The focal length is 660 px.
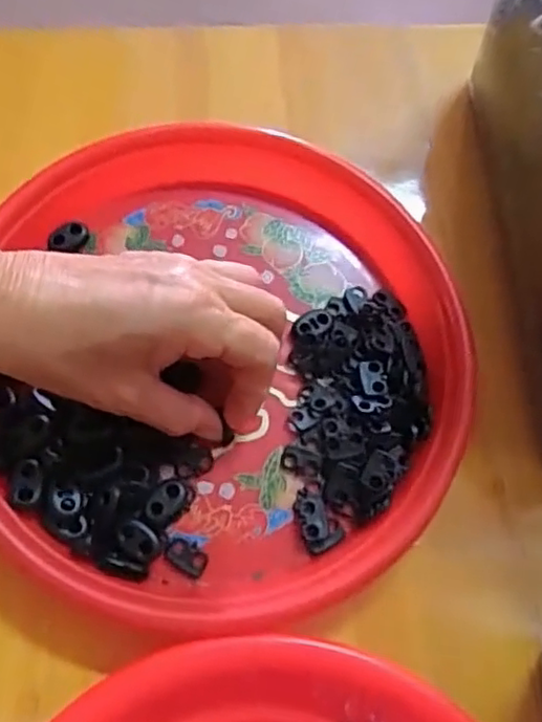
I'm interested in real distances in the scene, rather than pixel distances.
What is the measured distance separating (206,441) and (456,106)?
0.271 metres

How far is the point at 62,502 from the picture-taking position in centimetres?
27.6

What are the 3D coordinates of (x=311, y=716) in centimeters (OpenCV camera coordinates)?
(1.6, 14.3, 27.1)

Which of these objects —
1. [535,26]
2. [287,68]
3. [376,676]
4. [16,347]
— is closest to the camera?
[16,347]

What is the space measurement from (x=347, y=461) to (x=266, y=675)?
0.095 metres

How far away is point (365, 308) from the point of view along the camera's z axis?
33.8 centimetres

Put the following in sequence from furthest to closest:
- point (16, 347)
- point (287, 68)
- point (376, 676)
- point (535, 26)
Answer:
point (287, 68)
point (535, 26)
point (376, 676)
point (16, 347)

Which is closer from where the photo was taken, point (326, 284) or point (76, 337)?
point (76, 337)

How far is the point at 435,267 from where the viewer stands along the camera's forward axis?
1.074ft

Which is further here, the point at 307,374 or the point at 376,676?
the point at 307,374

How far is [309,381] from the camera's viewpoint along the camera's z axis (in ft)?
1.060

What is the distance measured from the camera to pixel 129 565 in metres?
0.273

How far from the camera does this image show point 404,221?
1.100ft

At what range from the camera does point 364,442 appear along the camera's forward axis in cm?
30.7

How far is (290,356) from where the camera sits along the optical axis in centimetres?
32.5

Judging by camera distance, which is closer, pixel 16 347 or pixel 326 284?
pixel 16 347

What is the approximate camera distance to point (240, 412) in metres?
0.291

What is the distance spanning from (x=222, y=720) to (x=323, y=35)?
1.216 feet

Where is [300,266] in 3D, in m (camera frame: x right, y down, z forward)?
(0.015, -0.050, 0.348)

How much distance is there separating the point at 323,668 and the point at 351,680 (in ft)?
0.038

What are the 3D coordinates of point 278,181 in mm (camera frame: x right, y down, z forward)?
(4, -97, 357)

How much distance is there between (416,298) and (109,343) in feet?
0.550

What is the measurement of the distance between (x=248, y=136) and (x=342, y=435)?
162 mm
